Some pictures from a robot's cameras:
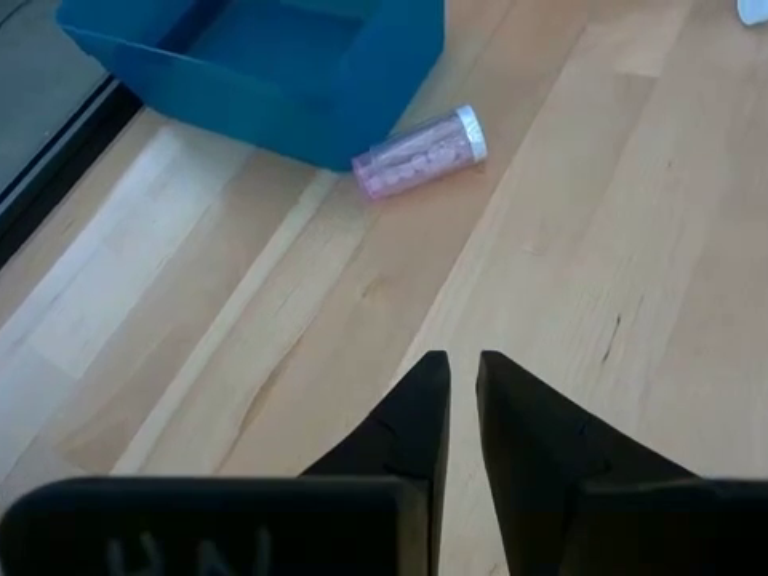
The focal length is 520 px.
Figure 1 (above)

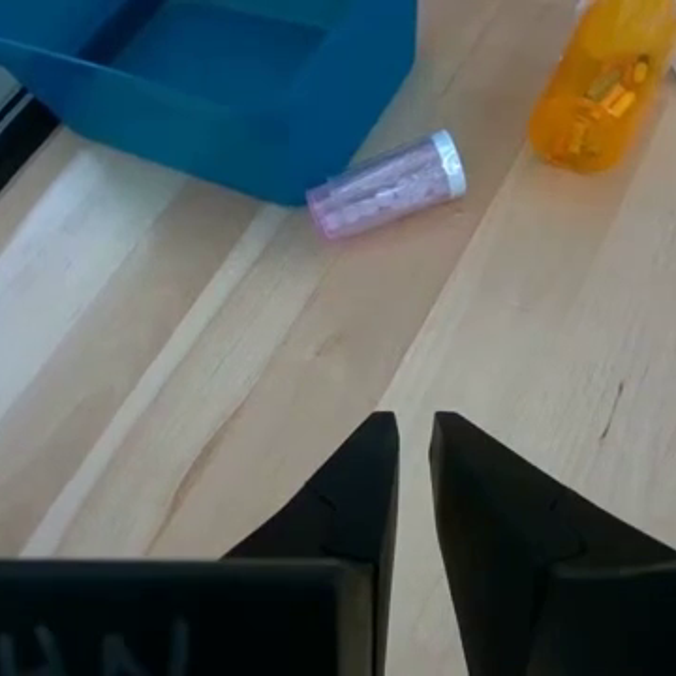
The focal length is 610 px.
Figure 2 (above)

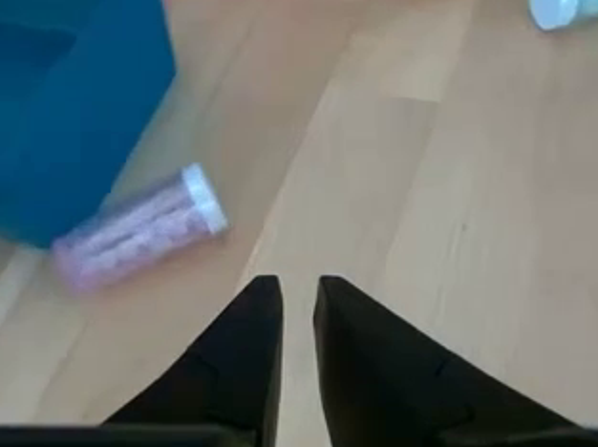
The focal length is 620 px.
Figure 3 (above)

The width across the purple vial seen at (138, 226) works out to 24mm.
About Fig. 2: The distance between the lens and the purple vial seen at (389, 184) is 244mm.
